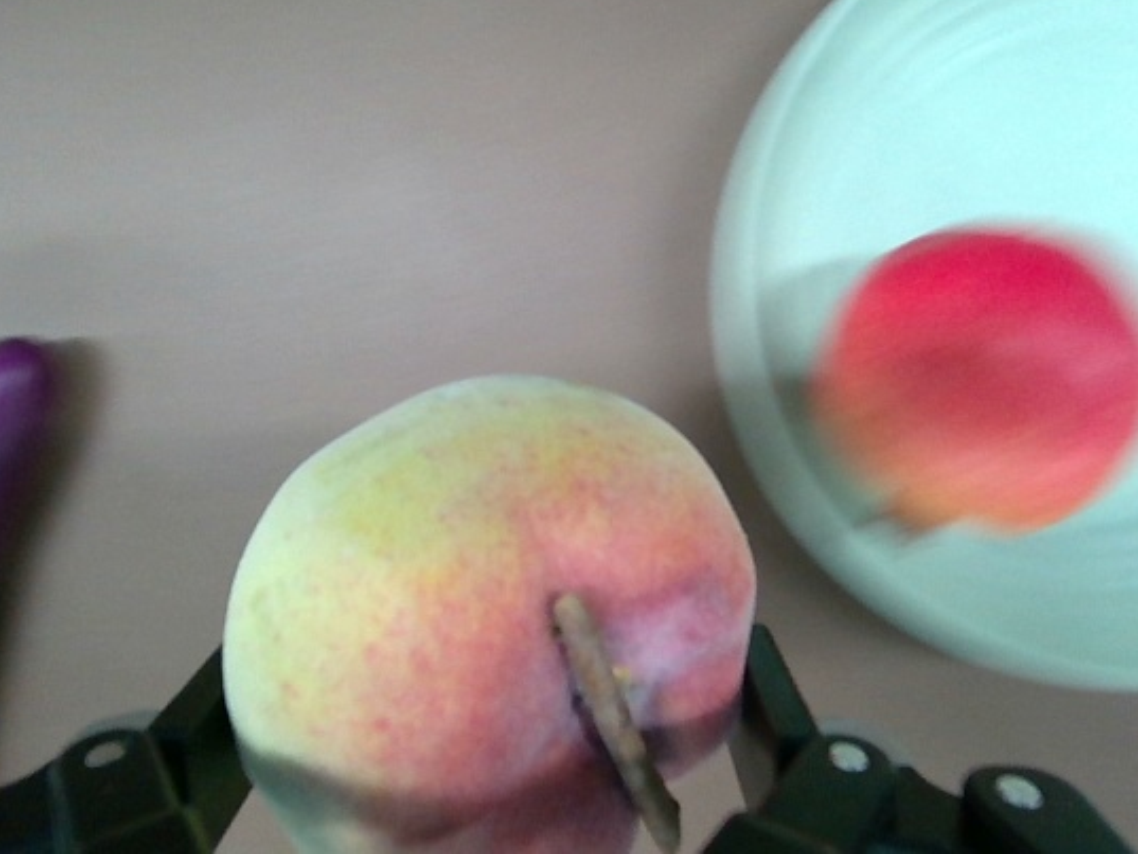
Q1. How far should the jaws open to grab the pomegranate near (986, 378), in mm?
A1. 74 mm

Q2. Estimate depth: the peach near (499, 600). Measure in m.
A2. 0.102 m

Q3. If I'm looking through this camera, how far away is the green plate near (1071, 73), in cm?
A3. 24.3 cm

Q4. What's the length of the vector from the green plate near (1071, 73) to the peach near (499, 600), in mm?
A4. 241 mm

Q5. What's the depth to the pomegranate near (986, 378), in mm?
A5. 189 mm

